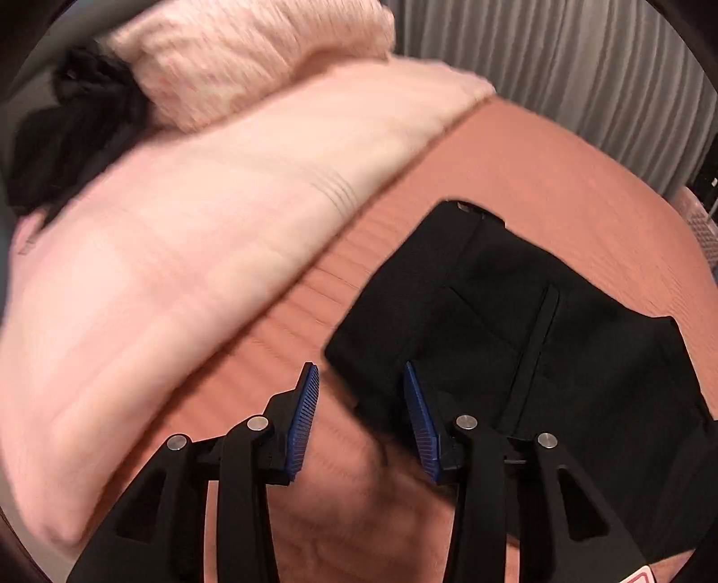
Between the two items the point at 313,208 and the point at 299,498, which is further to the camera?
the point at 313,208

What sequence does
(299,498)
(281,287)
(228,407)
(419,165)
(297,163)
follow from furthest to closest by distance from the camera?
(419,165), (297,163), (281,287), (228,407), (299,498)

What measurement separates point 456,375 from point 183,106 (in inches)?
20.05

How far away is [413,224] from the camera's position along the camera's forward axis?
28.7 cm

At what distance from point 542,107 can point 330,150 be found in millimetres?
1497

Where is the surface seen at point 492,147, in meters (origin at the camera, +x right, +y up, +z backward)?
(0.252, 0.300, -0.436)

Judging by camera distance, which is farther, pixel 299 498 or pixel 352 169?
pixel 352 169

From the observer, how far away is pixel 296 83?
0.45 metres

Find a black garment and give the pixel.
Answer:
(76, 130)

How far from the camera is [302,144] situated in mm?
291

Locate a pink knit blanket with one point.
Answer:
(251,54)

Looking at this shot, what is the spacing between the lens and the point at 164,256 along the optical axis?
0.580 feet

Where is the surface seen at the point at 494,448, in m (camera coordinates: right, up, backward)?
(0.036, -0.040, -0.062)

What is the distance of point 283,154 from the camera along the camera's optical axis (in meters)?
0.28

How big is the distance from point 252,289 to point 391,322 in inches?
4.10

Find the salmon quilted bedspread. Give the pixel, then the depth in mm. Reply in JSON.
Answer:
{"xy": [561, 171], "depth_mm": 438}

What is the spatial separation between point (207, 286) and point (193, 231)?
6.3cm

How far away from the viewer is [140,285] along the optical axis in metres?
0.16

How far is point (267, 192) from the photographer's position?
0.24m

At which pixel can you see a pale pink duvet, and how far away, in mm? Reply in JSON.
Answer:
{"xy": [189, 251], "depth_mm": 185}

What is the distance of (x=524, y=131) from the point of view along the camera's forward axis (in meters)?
0.55
